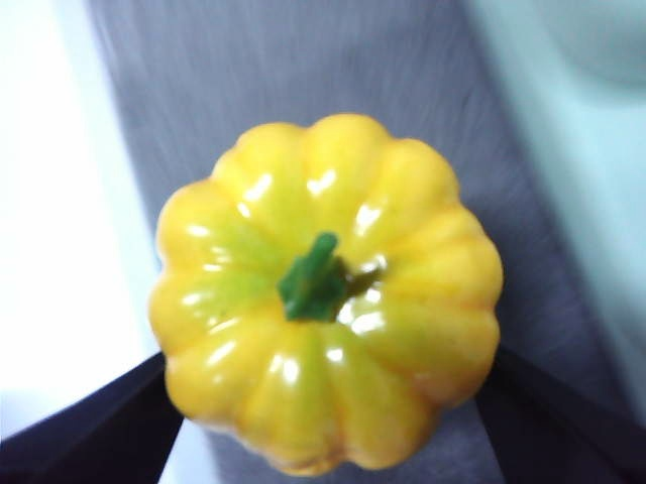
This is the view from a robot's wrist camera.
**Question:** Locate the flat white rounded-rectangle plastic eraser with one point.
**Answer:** not in the image

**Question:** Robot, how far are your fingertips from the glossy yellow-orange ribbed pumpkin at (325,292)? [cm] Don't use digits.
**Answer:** four centimetres

